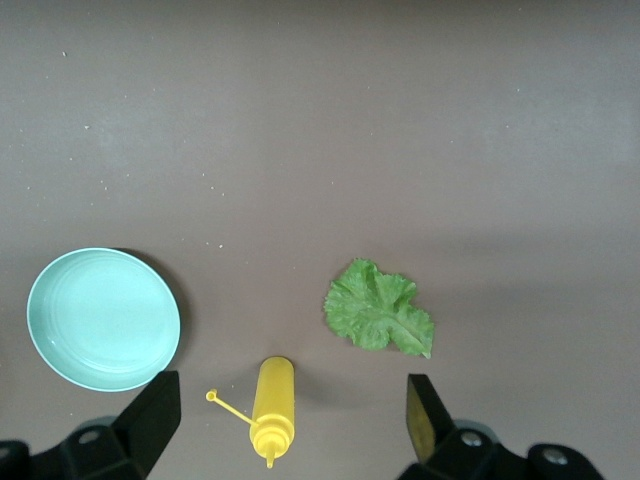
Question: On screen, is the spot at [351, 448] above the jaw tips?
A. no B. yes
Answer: A. no

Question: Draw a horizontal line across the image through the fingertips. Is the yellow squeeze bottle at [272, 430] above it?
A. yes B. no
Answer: B. no

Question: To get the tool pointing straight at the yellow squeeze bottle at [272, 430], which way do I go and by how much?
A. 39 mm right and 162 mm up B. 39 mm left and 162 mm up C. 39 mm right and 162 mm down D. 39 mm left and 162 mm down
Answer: D. 39 mm left and 162 mm down

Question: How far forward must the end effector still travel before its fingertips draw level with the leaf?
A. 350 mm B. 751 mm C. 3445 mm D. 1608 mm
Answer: A. 350 mm

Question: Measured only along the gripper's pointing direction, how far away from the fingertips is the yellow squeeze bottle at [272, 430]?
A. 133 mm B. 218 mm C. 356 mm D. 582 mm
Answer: B. 218 mm

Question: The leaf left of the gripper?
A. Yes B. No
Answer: B. No

